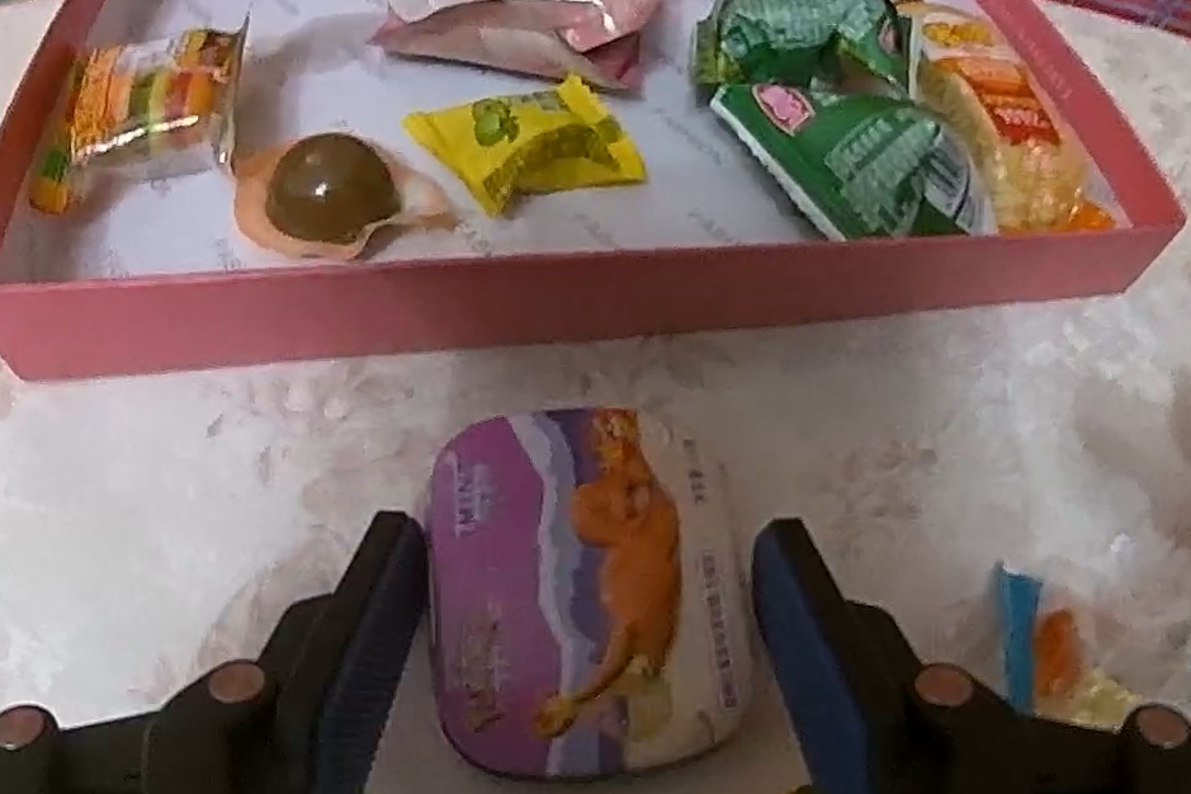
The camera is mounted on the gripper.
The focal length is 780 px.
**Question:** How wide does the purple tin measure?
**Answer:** roughly 5 cm

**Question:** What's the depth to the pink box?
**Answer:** roughly 14 cm

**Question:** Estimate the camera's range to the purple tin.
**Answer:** roughly 11 cm

